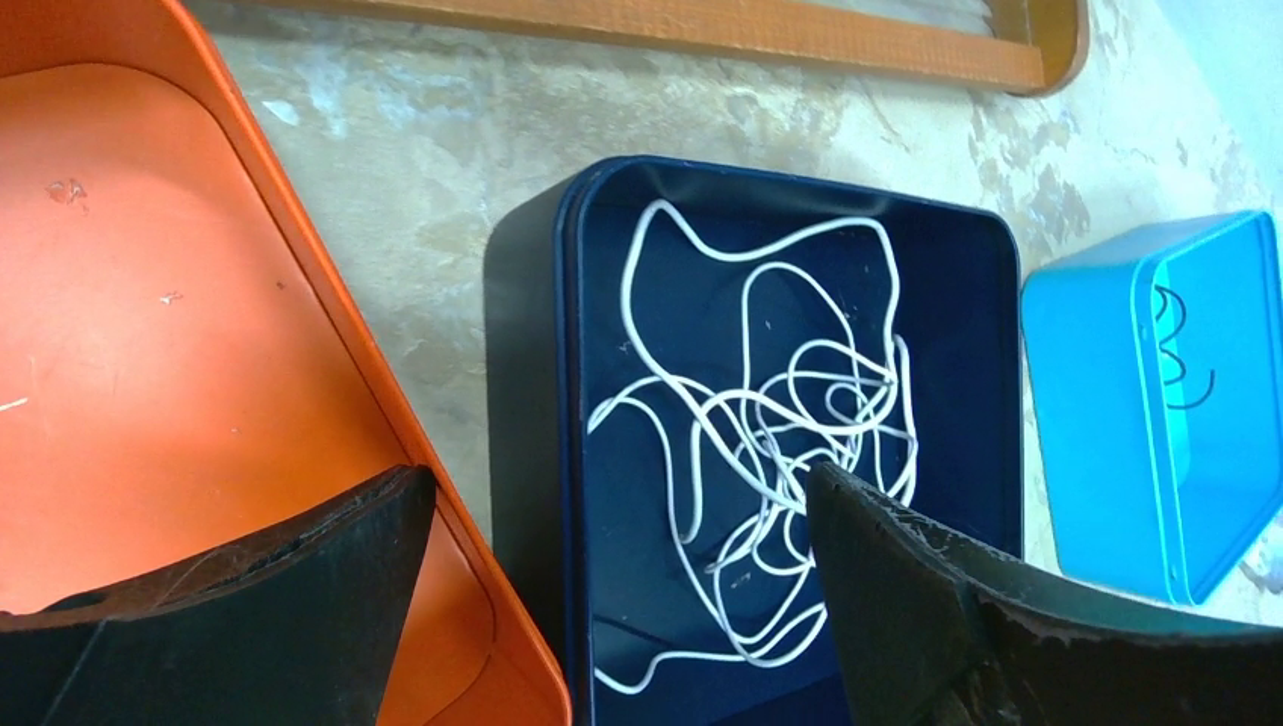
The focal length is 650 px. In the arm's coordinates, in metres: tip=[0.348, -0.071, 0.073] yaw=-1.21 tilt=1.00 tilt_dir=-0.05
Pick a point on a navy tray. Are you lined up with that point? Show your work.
Navy tray: at (577, 484)
Spot straight below the gripper: (523, 459)
Offset right in the picture ≈ -0.009 m, after correcting for the viewing angle (in raw pixels, the point is right of the landing spot)
Offset up in the picture ≈ -0.001 m
Picture right, in the arm's axes = (cos(yaw), sin(yaw)) = (cos(-1.21), sin(-1.21)) = (0.353, -0.936)
Picture up, in the arm's axes = (-sin(yaw), cos(yaw)) = (0.936, 0.353)
Move = offset right × picture right + offset up × picture up = -0.009 × (0.353, -0.936) + (-0.001) × (0.936, 0.353) = (-0.004, 0.008) m
Goal = tip + move = (0.348, -0.071) + (-0.004, 0.008) = (0.344, -0.063) m
Distance to move = √((-0.004)² + 0.008²) = 0.009 m
Lined up (within 0.02 m)? 0.009 < 0.02, so yes
